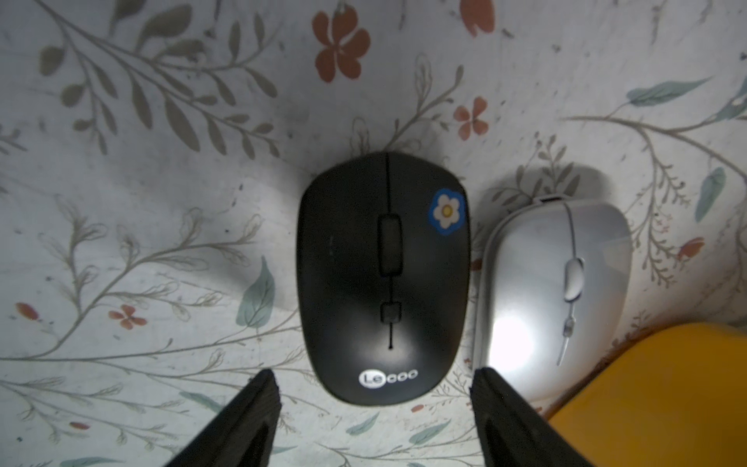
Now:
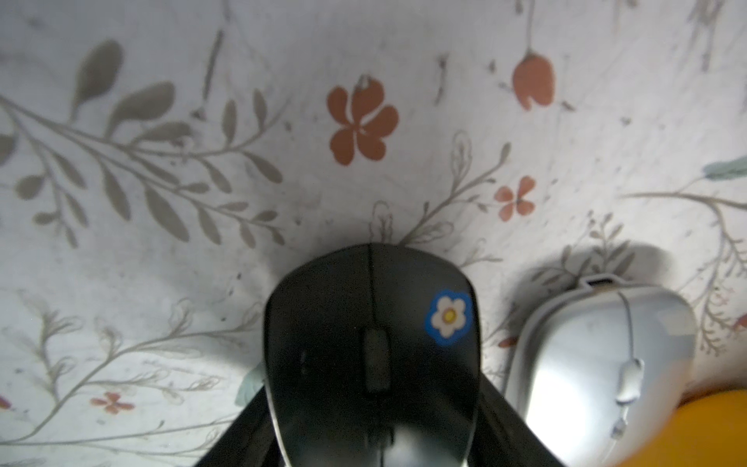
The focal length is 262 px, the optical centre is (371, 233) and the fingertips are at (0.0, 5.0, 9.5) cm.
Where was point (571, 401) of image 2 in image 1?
[526, 300]
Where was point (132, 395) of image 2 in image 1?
[145, 309]
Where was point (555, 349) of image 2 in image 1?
[508, 252]
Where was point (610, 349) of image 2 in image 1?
[556, 249]
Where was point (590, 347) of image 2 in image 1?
[539, 248]
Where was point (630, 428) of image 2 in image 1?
[578, 329]
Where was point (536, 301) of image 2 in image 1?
[497, 221]
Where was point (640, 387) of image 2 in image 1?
[584, 287]
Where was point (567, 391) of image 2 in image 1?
[522, 292]
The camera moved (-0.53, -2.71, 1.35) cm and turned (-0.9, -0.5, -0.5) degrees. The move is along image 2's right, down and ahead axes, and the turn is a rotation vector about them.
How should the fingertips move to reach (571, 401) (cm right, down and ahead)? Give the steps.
Match in image 1: (526, 300)
Lens distortion: small
Without the rotation = (526, 300) rotated by (0.9, 0.5, 0.5) degrees = (528, 297)
Shift in y = 297 - 401 = -104 px
Pixels from centre = 297 - 233 = 64 px
Depth = (focal length * move down - pixels from centre * move ahead) / shift = (262 * (-2.71) - 64 * 1.35) / (-104) = (-710.02 - 86.4) / (-104) = -796.42 / (-104) = 7.7 cm
Right of the camera ~ 5.9 cm
Down from the camera ~ 4.6 cm
From the fingertips = (right, down, depth) - fingertips = (5.9, 4.6, 7.7) - (0.0, 5.0, 9.5) = (5.9, -0.4, -1.8) cm
Between the fingers? no
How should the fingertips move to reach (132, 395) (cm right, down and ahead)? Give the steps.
Match in image 1: (145, 309)
Lens distortion: small
Without the rotation = (145, 309) rotated by (0.9, 0.5, 0.5) degrees = (149, 302)
Shift in y = 302 - 395 = -93 px
Pixels from centre = 302 - 233 = 69 px
Depth = (focal length * move down - pixels from centre * move ahead) / shift = (262 * (-2.71) - 69 * 1.35) / (-93) = (-710.02 - 93.15) / (-93) = -803.17 / (-93) = 8.6 cm
Right of the camera ~ -7.9 cm
Down from the camera ~ 5.0 cm
From the fingertips = (right, down, depth) - fingertips = (-7.9, 5.0, 8.6) - (0.0, 5.0, 9.5) = (-7.9, 0.0, -0.9) cm
Between the fingers? no
